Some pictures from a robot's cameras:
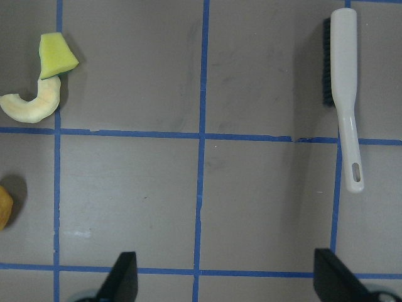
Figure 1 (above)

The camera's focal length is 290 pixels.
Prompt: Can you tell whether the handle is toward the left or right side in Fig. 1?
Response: right

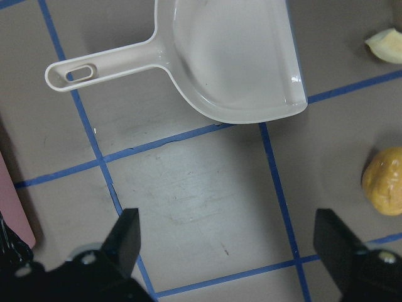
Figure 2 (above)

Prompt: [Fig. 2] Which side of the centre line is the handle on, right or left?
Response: left

